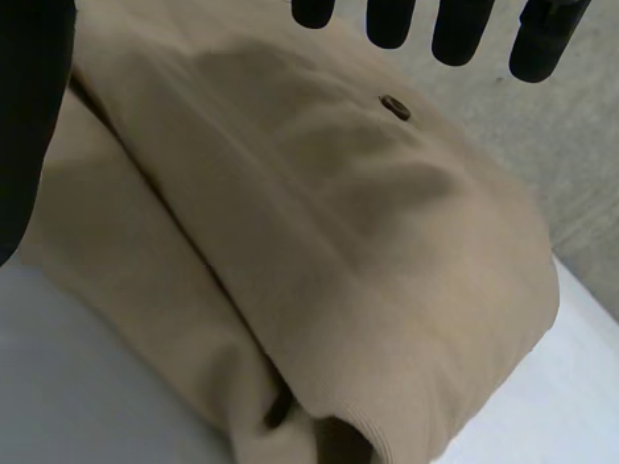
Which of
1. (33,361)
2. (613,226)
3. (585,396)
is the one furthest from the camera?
(613,226)

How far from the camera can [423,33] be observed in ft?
2.56

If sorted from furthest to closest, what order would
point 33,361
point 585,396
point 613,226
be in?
point 613,226, point 585,396, point 33,361

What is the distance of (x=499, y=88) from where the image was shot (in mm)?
704

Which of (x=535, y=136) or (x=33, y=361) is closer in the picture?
(x=33, y=361)

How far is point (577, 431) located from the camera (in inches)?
10.35

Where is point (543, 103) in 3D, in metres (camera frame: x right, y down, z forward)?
(0.296, -0.163, 0.669)

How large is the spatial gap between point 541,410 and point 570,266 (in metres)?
0.43

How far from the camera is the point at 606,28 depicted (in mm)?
630

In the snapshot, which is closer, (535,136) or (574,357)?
(574,357)

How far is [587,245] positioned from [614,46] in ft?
0.78

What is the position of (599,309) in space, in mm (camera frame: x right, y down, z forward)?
(325, 87, 589)

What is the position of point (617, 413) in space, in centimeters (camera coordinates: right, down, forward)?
(19.2, 11.4, 32.7)

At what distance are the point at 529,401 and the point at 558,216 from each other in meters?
0.45

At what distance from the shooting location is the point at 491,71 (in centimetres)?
71.4

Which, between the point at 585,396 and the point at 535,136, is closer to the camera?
the point at 585,396

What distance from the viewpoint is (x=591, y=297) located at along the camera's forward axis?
1.995 feet

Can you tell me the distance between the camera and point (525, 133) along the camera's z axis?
0.68 m

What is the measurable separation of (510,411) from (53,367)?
0.19 m

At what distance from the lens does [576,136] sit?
64.2 cm

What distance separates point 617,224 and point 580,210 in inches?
1.68

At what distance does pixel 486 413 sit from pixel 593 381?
6.81 inches

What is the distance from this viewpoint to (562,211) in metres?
0.65
